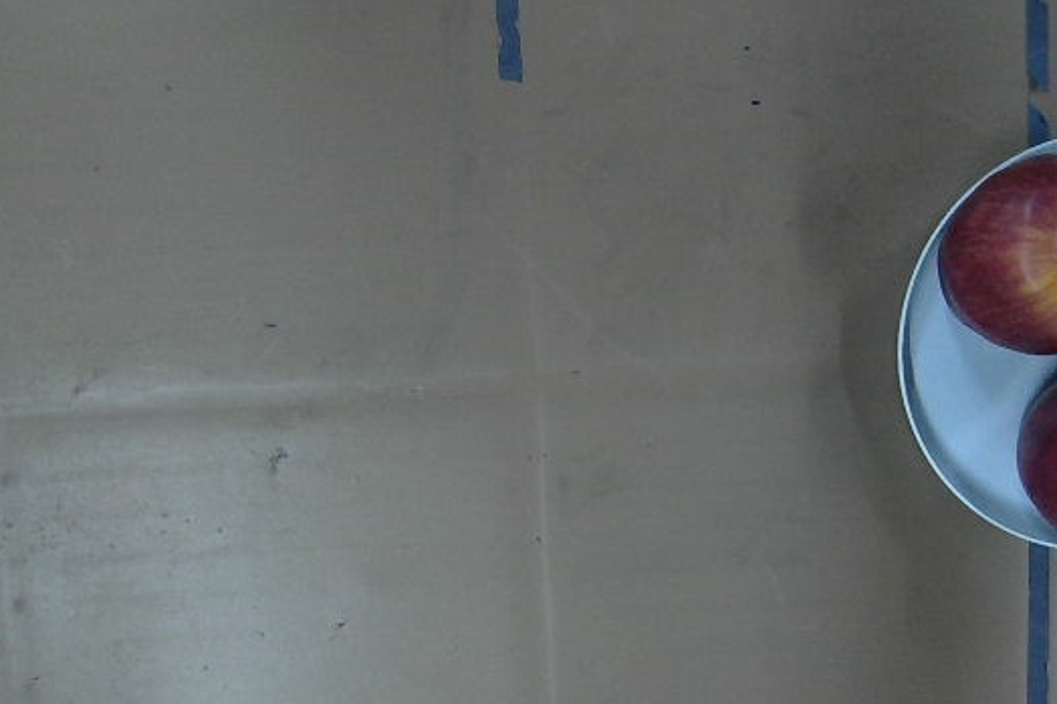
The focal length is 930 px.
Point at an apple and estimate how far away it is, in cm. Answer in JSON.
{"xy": [1045, 249], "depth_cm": 35.1}
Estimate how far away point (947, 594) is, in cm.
43.6
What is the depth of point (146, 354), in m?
0.421
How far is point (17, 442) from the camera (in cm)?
42.3
